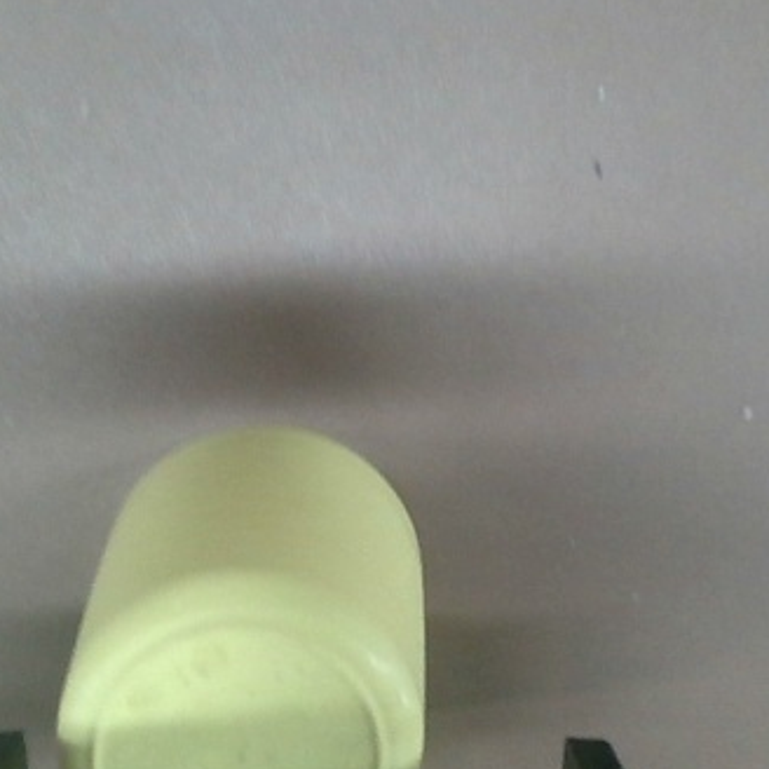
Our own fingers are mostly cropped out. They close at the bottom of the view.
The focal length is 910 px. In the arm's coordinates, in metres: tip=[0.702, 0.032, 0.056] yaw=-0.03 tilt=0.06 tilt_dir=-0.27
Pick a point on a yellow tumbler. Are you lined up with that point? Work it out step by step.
Yellow tumbler: at (242, 718)
Going straight down, the gripper lands at: (304, 760)
Offset right in the picture ~ -0.009 m
Offset up in the picture ~ 0.021 m
Picture right, in the arm's axes = (cos(yaw), sin(yaw)) = (cos(-0.03), sin(-0.03)) = (1.000, -0.030)
Picture up, in the arm's axes = (-sin(yaw), cos(yaw)) = (0.030, 1.000)
Move = offset right * picture right + offset up * picture up = -0.009 * (1.000, -0.030) + 0.021 * (0.030, 1.000) = (-0.008, 0.021) m
Target = tip + move = (0.702, 0.032) + (-0.008, 0.021) = (0.694, 0.053) m
Distance to move = sqrt((-0.008)**2 + 0.021**2) = 0.022 m
Lined up (within 0.02 m)? 0.022 >= 0.02, so no
